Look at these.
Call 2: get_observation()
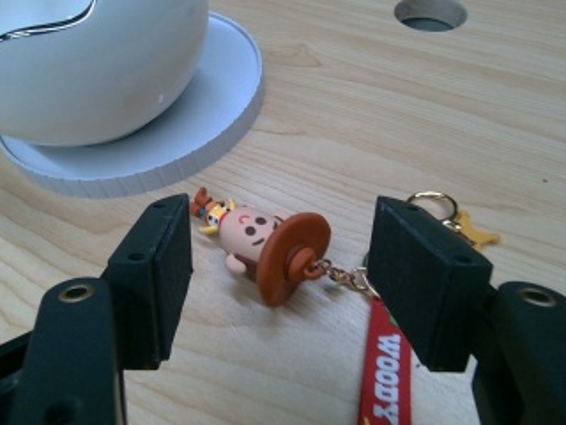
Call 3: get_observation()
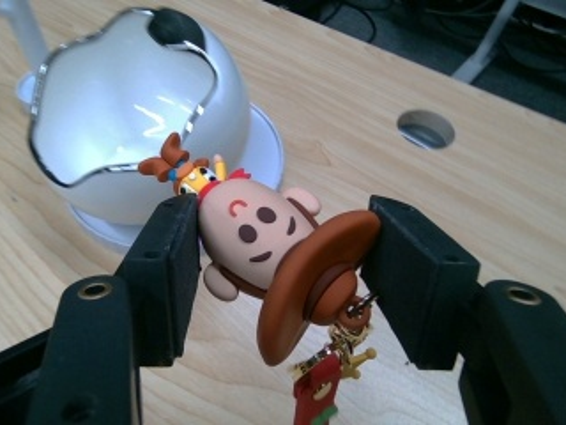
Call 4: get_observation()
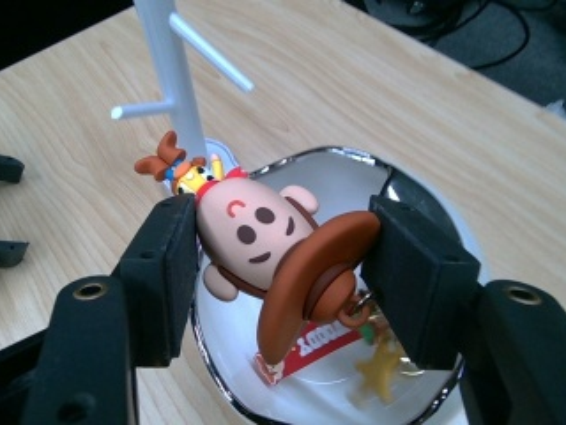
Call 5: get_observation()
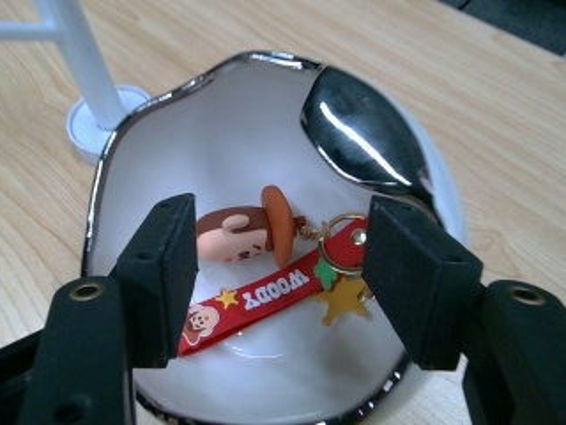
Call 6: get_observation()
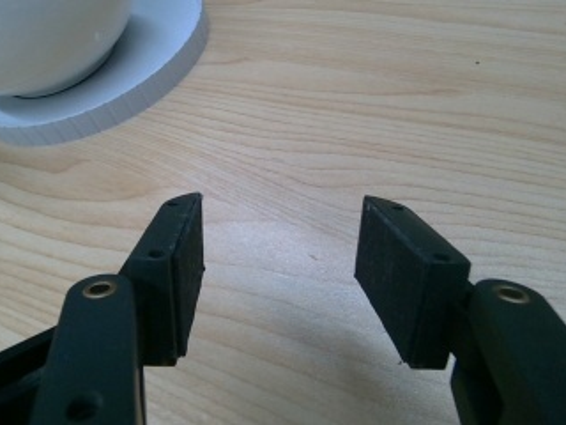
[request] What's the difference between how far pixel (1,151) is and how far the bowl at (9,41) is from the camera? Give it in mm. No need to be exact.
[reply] 51 mm farther.
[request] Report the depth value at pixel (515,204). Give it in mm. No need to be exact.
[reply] About 154 mm from the camera.
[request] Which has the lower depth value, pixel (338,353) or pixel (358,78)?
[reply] Pixel (338,353), I think.
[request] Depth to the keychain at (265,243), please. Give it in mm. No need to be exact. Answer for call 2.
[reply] About 141 mm.
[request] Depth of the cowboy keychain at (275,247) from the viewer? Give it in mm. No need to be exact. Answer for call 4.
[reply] The depth is 96 mm.
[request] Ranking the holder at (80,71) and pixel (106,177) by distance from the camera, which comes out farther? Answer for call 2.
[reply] Pixel (106,177), by depth.
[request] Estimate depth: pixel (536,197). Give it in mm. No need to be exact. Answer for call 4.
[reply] Somewhere near 296 mm.
